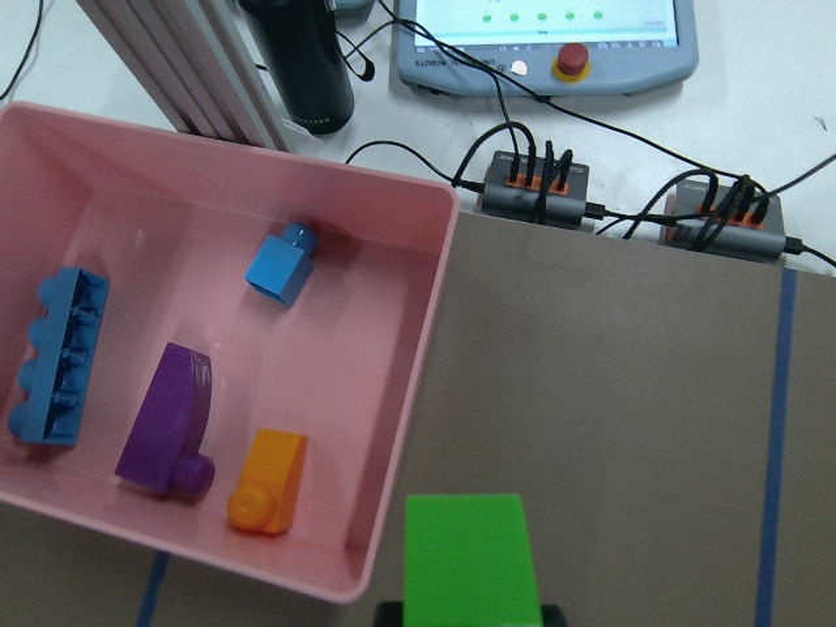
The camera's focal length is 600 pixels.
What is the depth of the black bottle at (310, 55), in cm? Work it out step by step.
Real size ≈ 6.7 cm
Endpoints: (271, 73), (339, 43)
Size in pixels = √((339 - 271)² + (73 - 43)²) = 74 px
Distance from the camera = focal length × real size / size in pixels = 600 × 6.7 / 74 = 54.3 cm
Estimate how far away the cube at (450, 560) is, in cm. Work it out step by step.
Real size ≈ 3.2 cm
Endpoints: (405, 560), (532, 560)
Size in pixels = 532 - 405 = 127 px
Distance from the camera = focal length × real size / size in pixels = 600 × 3.2 / 127 = 15.1 cm
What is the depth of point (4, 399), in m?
0.460
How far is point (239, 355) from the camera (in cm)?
45.5
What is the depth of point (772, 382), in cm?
42.7
